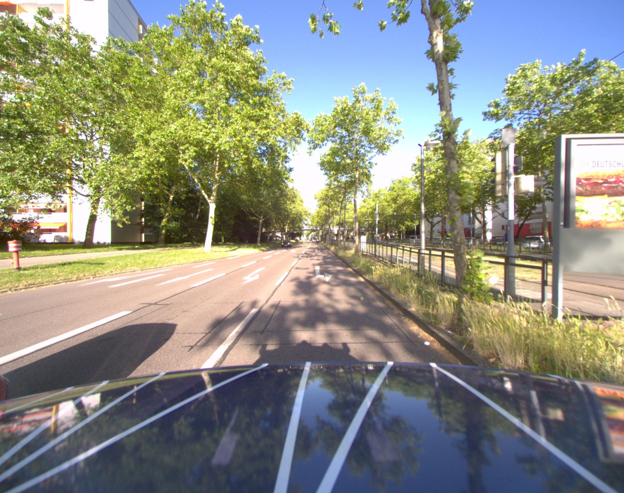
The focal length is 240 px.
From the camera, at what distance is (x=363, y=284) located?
846cm

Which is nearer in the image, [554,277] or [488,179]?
[554,277]

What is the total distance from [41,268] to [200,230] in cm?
2766

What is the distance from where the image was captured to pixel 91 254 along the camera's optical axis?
56.6ft

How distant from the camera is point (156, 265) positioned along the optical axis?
14476 millimetres

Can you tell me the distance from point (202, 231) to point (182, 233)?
3223mm

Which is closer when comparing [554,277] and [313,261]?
[554,277]

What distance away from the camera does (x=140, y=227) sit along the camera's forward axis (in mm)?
41019

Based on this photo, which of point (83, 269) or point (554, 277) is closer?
point (554, 277)

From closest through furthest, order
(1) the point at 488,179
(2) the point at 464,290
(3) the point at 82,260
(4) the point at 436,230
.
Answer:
(2) the point at 464,290 → (3) the point at 82,260 → (1) the point at 488,179 → (4) the point at 436,230

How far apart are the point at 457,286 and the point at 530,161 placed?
78.4 ft

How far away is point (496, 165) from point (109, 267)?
669 inches

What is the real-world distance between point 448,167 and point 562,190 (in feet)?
4.99

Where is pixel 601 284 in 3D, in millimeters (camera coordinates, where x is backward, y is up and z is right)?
(-3234, -488, 3753)

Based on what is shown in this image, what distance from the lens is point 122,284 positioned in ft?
31.7

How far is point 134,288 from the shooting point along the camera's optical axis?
8945 millimetres

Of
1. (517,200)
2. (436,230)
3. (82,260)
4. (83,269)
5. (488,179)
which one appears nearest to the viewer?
(517,200)

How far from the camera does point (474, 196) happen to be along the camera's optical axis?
13.7ft

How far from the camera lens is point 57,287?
914cm

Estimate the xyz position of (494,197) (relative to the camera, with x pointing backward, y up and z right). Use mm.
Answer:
(-5944, 1200, 4417)

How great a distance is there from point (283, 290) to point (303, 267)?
6.37 m

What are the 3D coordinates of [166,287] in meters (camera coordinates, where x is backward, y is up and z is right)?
(-9.18, -1.54, -5.59)

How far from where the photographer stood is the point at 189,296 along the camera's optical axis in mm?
7623
